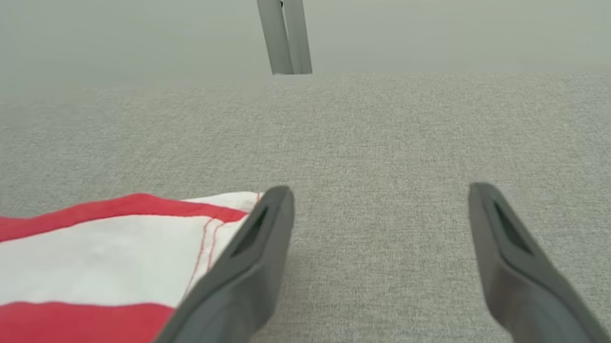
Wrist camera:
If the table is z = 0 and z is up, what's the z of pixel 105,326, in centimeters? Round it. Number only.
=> 6
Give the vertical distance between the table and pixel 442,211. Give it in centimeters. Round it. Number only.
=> 0
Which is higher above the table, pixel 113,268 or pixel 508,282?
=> pixel 508,282
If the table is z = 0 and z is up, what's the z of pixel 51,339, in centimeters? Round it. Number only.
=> 6
